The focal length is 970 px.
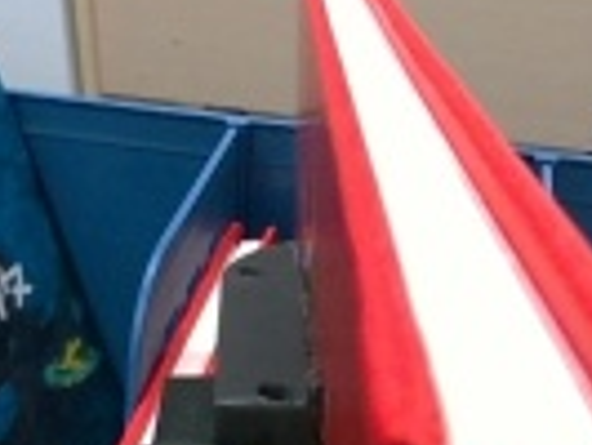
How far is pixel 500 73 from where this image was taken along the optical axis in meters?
1.406

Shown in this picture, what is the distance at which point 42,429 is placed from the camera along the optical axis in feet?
0.928

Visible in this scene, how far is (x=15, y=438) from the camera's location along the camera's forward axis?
0.271 metres

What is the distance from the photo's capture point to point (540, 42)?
1365 mm

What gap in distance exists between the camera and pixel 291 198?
0.893 feet

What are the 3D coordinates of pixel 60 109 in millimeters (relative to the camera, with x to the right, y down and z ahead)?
(-67, -32, 276)

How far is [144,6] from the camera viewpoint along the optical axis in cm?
146.4

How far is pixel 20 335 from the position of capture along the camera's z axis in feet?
0.905

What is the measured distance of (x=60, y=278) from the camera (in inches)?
11.64

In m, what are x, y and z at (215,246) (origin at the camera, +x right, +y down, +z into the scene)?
(-0.021, 0.007, 0.255)

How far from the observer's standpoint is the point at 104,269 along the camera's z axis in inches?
11.89
